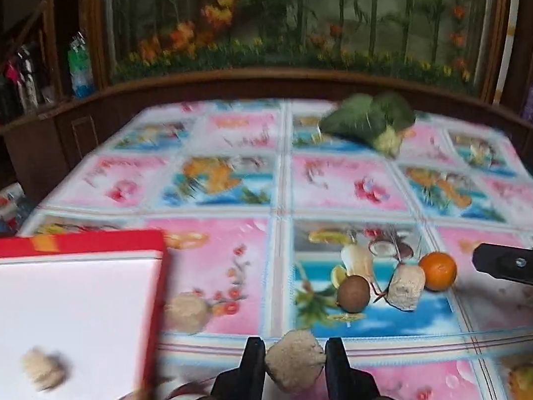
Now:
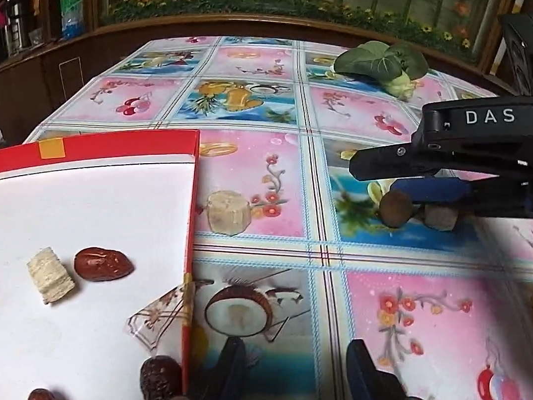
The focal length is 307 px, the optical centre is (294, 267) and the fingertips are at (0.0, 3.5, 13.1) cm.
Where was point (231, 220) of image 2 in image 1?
[187, 323]
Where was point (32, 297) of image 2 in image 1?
[26, 384]
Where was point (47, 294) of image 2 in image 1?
[38, 384]
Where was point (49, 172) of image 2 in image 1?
[43, 263]
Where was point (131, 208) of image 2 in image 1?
[108, 306]
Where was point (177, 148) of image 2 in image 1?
[147, 247]
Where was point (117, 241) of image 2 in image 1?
[96, 338]
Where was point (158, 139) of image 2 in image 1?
[132, 238]
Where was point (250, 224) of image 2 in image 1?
[209, 322]
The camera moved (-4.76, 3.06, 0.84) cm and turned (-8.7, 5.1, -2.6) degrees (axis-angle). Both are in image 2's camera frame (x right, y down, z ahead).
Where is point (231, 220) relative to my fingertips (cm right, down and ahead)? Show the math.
Same point in image 1: (187, 323)
Lens distortion: small
With the camera's turn undone = (187, 323) rotated by (8.7, -5.1, 2.6) degrees = (156, 271)
Disparity in x = 156 - 231 = -75 px
Pixels from centre = 156 - 294 = -138 px
Depth = (focal length · move right - pixels from centre · move ahead) / disparity = (307 · (-4.76) - (-138) · 0.84) / (-75) = (-1461.32 - (-115.92)) / (-75) = -1345.4 / (-75) = 17.9 cm
Right of the camera = (x - centre x) · depth / focal length = (231 - 294) · 17.9 / 307 = -3.7 cm
Down from the camera = (y - centre y) · depth / focal length = (220 - 267) · 17.9 / 307 = -2.7 cm
Offset = (right, down, depth) - fingertips = (-3.7, -2.7, 17.9) - (0.0, 3.5, 13.1) = (-3.7, -6.2, 4.8) cm
Between the fingers? no
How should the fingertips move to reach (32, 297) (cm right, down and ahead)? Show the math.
Same point in image 1: (26, 384)
Lens distortion: too large to triangulate
Estimated depth ≈ 11.9 cm
Right of the camera ≈ -14.1 cm
Down from the camera ≈ 1.6 cm
Offset = (right, down, depth) - fingertips = (-14.1, 1.6, 11.9) - (0.0, 3.5, 13.1) = (-14.1, -1.9, -1.2) cm
Between the fingers? no
